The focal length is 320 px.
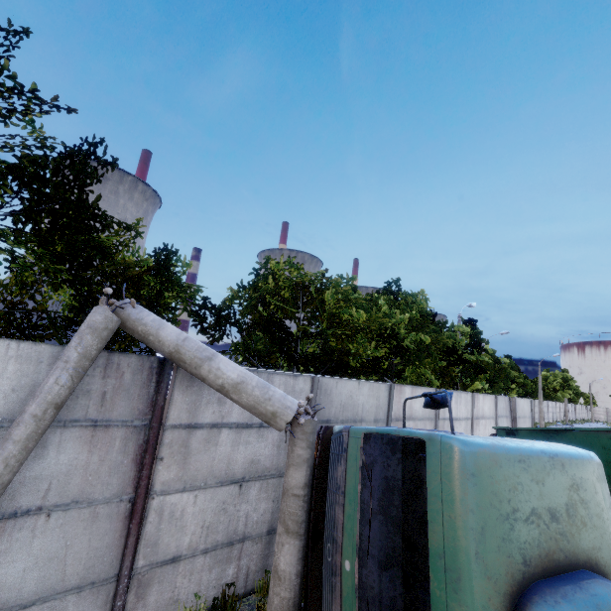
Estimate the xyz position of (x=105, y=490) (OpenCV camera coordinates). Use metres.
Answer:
(-2.61, 2.41, 4.14)

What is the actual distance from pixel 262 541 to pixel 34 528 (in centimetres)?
343

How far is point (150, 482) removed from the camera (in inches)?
175

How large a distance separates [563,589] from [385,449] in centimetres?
177

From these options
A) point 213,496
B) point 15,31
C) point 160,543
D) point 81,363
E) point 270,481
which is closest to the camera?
point 81,363

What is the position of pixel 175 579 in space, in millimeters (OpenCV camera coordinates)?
(-1881, 3951, 4600)

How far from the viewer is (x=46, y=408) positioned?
3.53 meters

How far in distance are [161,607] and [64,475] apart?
7.90ft

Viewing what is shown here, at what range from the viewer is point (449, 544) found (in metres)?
2.78

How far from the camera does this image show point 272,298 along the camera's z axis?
1058cm

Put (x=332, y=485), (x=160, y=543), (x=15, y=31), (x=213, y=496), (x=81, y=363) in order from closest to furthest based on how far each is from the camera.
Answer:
1. (x=81, y=363)
2. (x=332, y=485)
3. (x=160, y=543)
4. (x=213, y=496)
5. (x=15, y=31)

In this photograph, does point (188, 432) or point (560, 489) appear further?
point (188, 432)

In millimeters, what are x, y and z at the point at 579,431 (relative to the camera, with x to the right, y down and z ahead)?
(3491, 1612, 4098)

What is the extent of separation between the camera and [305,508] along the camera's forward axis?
436 cm

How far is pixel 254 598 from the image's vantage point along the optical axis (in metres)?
5.37

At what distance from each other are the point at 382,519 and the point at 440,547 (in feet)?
2.86

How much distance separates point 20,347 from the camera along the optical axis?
145 inches

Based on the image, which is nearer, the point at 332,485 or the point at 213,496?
the point at 332,485

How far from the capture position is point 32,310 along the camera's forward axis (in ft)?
27.0

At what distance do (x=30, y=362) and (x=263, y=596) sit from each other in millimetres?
4851

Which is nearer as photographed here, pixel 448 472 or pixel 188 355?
pixel 448 472

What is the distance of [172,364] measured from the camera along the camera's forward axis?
15.7 feet

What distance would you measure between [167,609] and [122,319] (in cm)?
414
